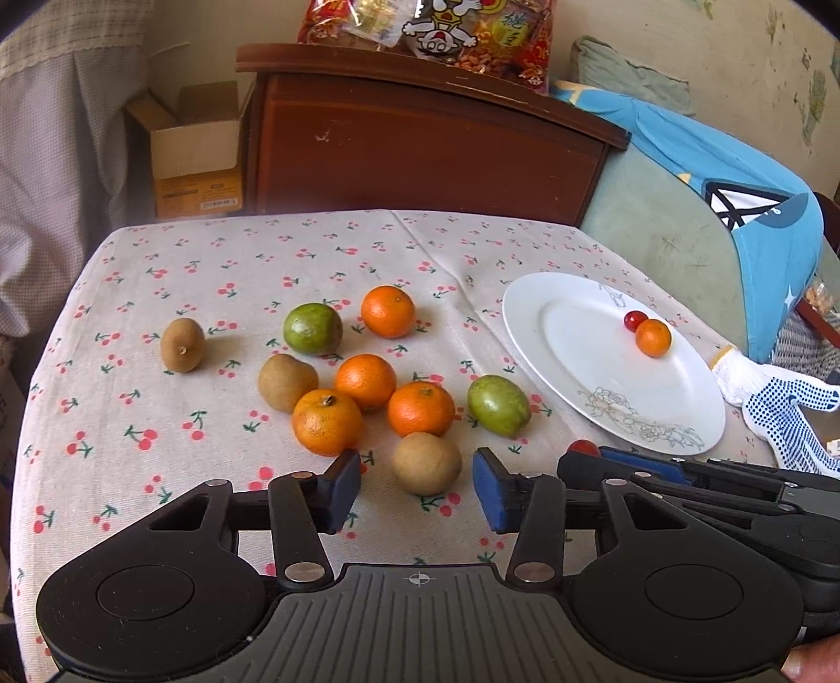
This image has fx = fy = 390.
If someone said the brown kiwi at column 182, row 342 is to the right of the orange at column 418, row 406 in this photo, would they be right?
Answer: no
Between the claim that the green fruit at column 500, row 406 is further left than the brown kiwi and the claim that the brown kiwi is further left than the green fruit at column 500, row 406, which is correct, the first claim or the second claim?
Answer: the second claim
